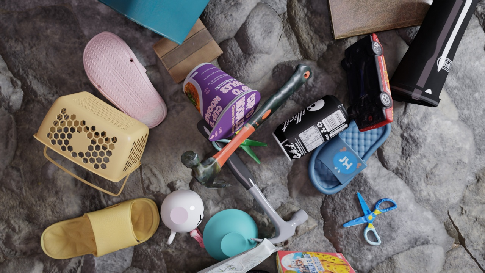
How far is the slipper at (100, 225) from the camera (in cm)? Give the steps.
Edges: (43, 251), (158, 214)
Actual size across the view ≈ 25.9 cm
Size in the image = √((158 - 43)² + (251 - 214)²) = 121 px
Focal length ≈ 350 px
Depth = focal length × actual size / size in the image = 350 × 25.9 / 121 = 74.9 cm
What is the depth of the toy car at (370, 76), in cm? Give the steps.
Edges: (357, 40), (374, 128)
Actual size across the view ≈ 17.8 cm
Size in the image = √((374 - 357)² + (128 - 40)²) = 90 px
Depth = focal length × actual size / size in the image = 350 × 17.8 / 90 = 69.2 cm
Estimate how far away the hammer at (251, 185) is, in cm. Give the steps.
Edges: (196, 124), (304, 222)
Actual size across the view ≈ 30.9 cm
Size in the image = √((304 - 196)² + (222 - 124)²) = 146 px
Depth = focal length × actual size / size in the image = 350 × 30.9 / 146 = 74.1 cm
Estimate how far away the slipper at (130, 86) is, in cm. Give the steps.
Edges: (91, 38), (155, 126)
Actual size across the view ≈ 23.0 cm
Size in the image = √((155 - 91)² + (126 - 38)²) = 109 px
Depth = focal length × actual size / size in the image = 350 × 23.0 / 109 = 73.9 cm
